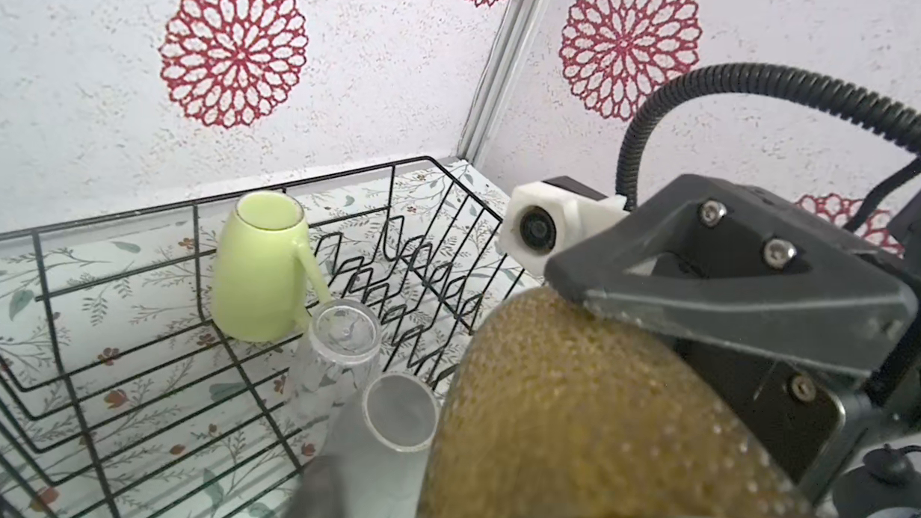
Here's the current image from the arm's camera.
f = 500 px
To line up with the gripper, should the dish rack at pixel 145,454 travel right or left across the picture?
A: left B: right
B

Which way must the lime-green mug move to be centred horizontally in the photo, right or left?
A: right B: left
A

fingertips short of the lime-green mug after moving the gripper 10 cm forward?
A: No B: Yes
B

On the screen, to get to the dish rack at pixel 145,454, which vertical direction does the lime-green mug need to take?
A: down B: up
A

